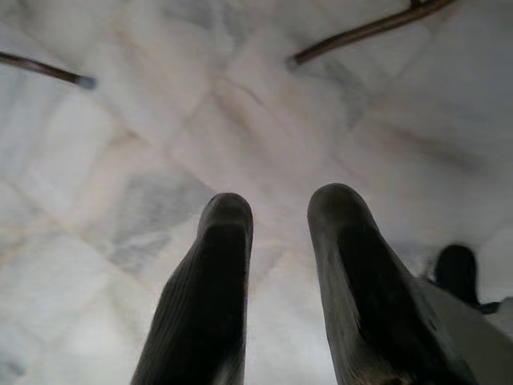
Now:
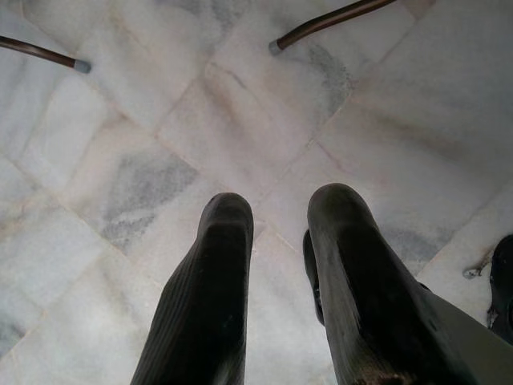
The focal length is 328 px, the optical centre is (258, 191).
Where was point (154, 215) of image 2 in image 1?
[167, 237]
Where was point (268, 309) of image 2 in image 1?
[291, 332]
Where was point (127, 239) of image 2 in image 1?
[139, 263]
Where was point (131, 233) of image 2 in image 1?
[143, 257]
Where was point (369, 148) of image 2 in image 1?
[389, 163]
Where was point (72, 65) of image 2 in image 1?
[75, 81]
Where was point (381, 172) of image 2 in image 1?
[402, 186]
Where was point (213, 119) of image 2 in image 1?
[228, 136]
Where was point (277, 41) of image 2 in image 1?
[295, 56]
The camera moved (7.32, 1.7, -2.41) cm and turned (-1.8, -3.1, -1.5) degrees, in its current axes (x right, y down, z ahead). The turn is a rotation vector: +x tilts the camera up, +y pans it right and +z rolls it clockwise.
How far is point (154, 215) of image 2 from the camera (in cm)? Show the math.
In image 1: (167, 237)
Lens distortion: small
With the camera's turn undone = (167, 237) rotated by (1.8, 3.1, 1.5) degrees = (185, 224)
Parallax in x = 185 - 154 = 31 px
Pixels from centre = 185 - 258 = -73 px
Depth = (focal length × move right - pixels from centre × move ahead) / parallax = (328 × 7.32 - (-73) × (-2.41)) / 31 = (2400.96 - 175.93) / 31 = 2225.03 / 31 = 71.8 cm
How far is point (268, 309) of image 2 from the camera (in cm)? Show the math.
In image 1: (291, 332)
Lens distortion: small
With the camera's turn undone = (291, 332) rotated by (1.8, 3.1, 1.5) degrees = (305, 322)
Parallax in x = 305 - 268 = 37 px
Pixels from centre = 305 - 258 = 47 px
Depth = (focal length × move right - pixels from centre × move ahead) / parallax = (328 × 7.32 - 47 × (-2.41)) / 37 = (2400.96 - (-113.27)) / 37 = 2514.23 / 37 = 68.0 cm
